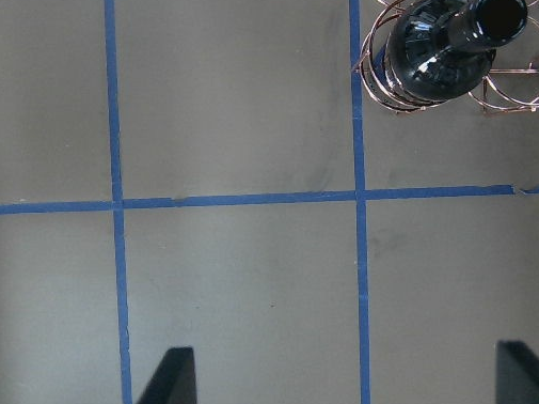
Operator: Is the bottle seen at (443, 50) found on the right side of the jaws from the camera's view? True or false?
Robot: true
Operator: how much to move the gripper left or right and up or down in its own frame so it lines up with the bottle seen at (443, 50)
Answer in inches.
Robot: 2.8 in to the right, 4.7 in up
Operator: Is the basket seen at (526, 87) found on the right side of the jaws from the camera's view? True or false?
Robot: true
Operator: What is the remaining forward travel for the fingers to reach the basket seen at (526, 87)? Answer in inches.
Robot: 13.4 in
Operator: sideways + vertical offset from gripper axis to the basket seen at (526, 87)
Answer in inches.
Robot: 8.1 in to the right, 4.4 in up
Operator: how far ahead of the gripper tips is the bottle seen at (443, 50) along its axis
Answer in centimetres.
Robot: 15.4 cm
